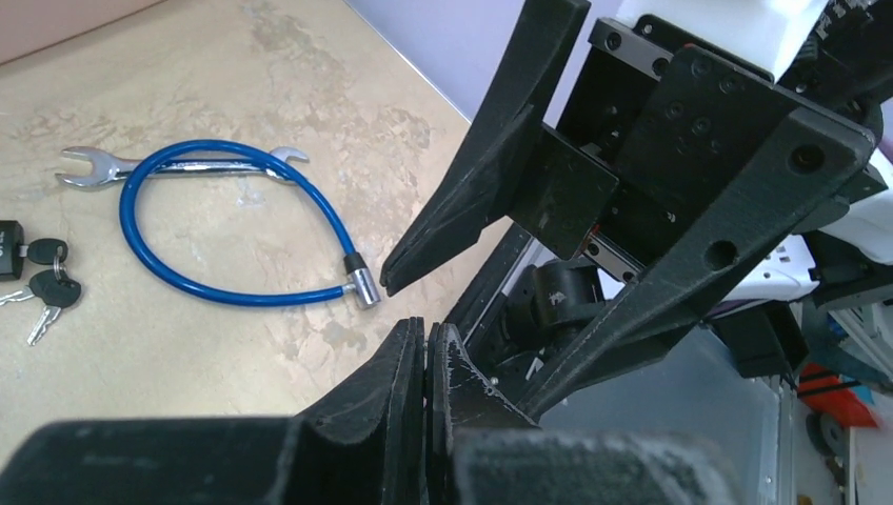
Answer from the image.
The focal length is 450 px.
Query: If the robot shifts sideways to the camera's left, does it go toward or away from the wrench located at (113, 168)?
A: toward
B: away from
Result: A
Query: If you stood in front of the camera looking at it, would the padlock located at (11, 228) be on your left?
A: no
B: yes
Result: A
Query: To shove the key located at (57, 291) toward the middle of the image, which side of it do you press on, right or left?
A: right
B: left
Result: B
